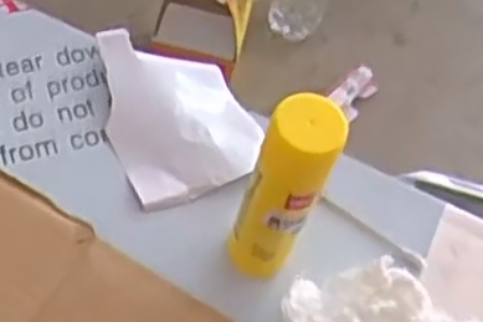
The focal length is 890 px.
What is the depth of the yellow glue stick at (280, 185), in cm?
38.8
